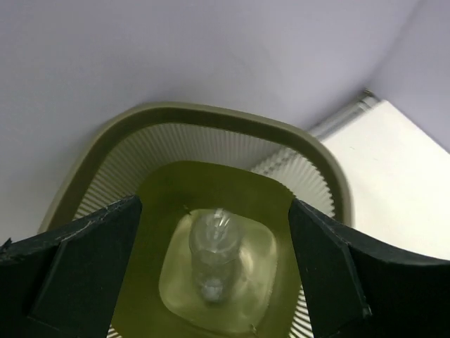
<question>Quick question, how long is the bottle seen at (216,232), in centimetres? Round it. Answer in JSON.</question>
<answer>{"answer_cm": 16}</answer>
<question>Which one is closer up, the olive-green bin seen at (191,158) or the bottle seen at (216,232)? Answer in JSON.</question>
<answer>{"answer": "olive-green bin"}</answer>
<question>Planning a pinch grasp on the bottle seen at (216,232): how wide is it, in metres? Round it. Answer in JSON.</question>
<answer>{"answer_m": 0.08}</answer>
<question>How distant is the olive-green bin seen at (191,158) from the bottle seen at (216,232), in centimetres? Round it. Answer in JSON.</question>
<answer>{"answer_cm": 16}</answer>
